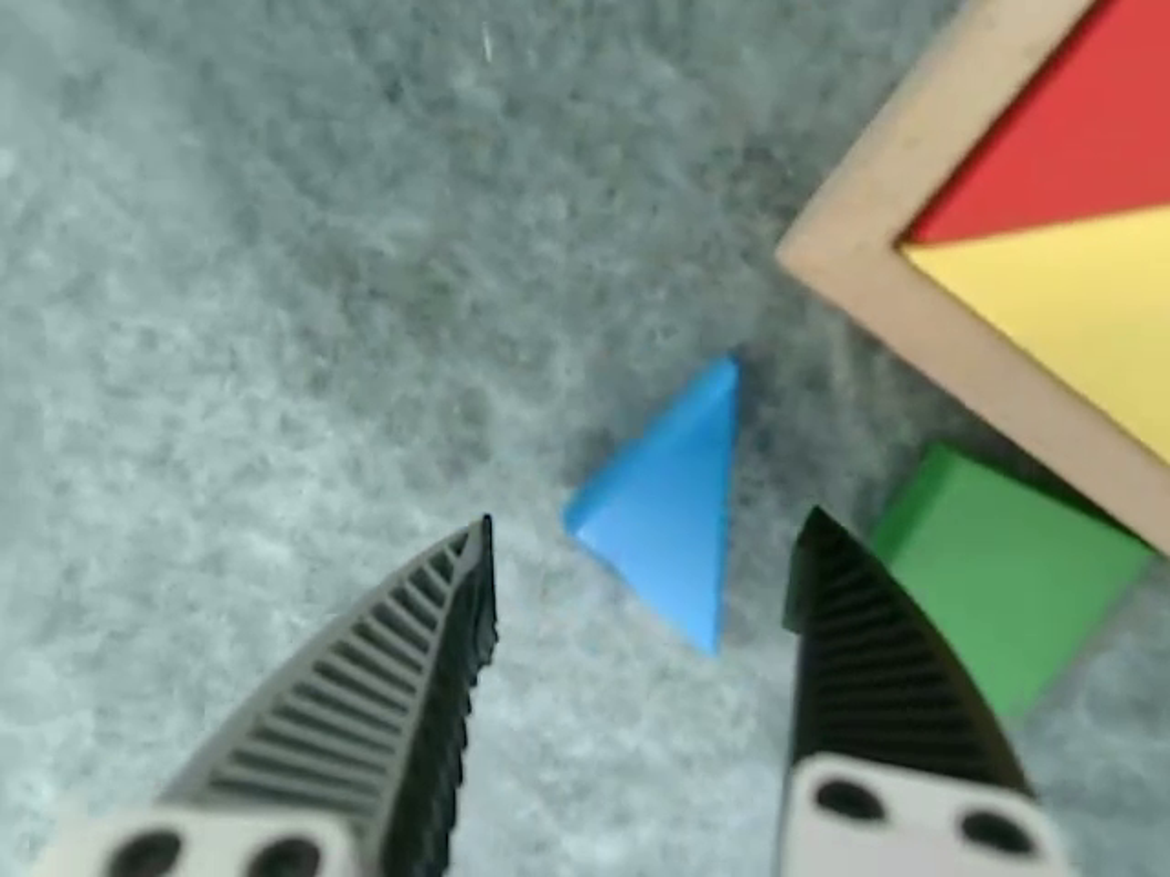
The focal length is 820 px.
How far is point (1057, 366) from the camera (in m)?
0.11
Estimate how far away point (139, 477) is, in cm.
13.4
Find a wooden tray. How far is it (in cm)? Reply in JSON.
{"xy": [880, 274], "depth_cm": 10.8}
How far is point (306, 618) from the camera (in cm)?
14.3
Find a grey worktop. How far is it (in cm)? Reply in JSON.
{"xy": [220, 238], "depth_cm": 11.8}
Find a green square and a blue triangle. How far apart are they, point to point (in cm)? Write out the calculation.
Green square: pixel (995, 576), depth ~ 12.4 cm
Blue triangle: pixel (673, 496), depth ~ 12.2 cm
Gap in the image plane ~ 5.0 cm
Depth gap = 12.4 - 12.2 = 0.2 cm
Total distance = sqrt(gap in the image plane**2 + depth gap**2) = sqrt(5.0**2 + 0.2**2) = 5.0 cm
